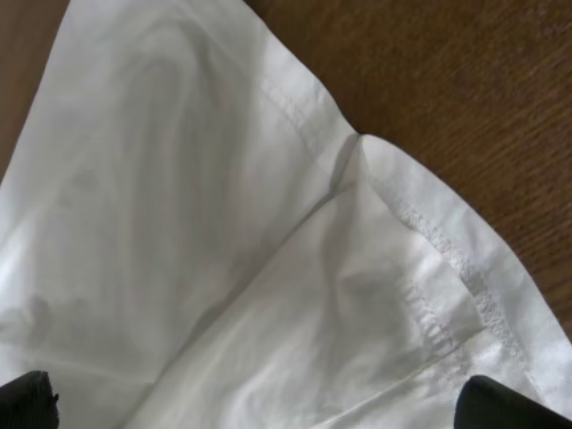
you're the gripper. is the white cloth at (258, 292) less than 10 in from your fingertips? Yes.
